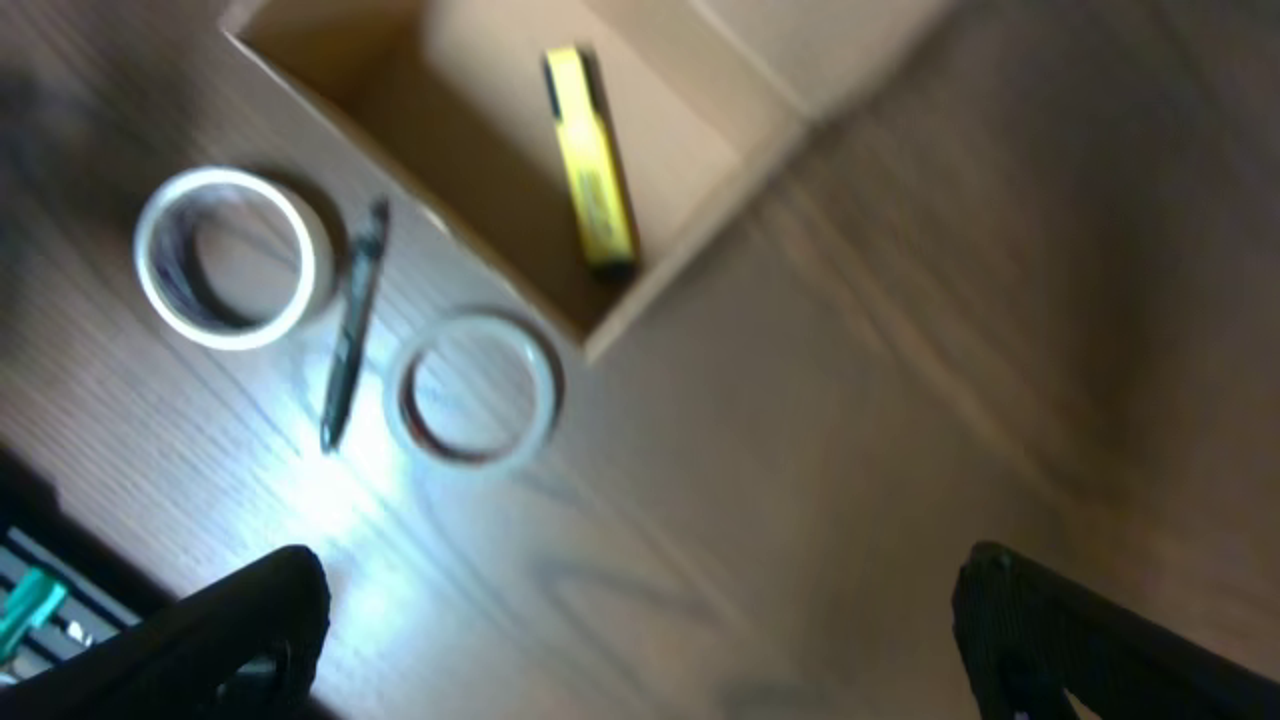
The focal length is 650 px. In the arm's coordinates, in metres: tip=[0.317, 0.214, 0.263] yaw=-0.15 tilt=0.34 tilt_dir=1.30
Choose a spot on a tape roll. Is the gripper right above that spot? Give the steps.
Tape roll: at (211, 327)
Going straight down, the gripper lands at: (616, 376)
Offset right in the picture ~ -0.220 m
Offset up in the picture ~ 0.028 m
Picture right, in the arm's axes = (cos(yaw), sin(yaw)) = (cos(-0.15), sin(-0.15)) = (0.989, -0.149)
Picture up, in the arm's axes = (-sin(yaw), cos(yaw)) = (0.149, 0.989)
Move = offset right * picture right + offset up * picture up = -0.220 * (0.989, -0.149) + 0.028 * (0.149, 0.989) = (-0.213, 0.060) m
New position = tip + move = (0.317, 0.214) + (-0.213, 0.060) = (0.104, 0.274) m
Length of the move = sqrt((-0.213)**2 + 0.060**2) = 0.221 m
Lined up (within 0.02 m)? 0.221 >= 0.02, so no
